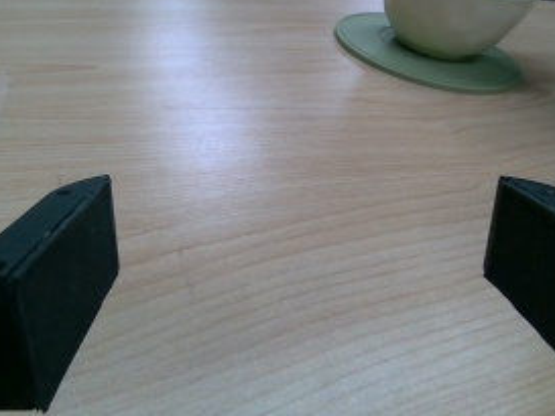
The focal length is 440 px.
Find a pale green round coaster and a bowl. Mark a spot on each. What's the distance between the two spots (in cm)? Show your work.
Pale green round coaster: at (488, 74), depth ≈ 35.5 cm
Bowl: at (452, 19), depth ≈ 32.5 cm
Difference across the image ≈ 5.4 cm
Depth difference = 35.5 - 32.5 = 3.0 cm
Straight-line distance = sqrt(difference across the image^2 + depth difference^2) = sqrt(5.4^2 + 3.0^2) = 6.2 cm
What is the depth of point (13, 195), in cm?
18.3
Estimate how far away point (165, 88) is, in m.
0.27
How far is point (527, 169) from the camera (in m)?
0.26
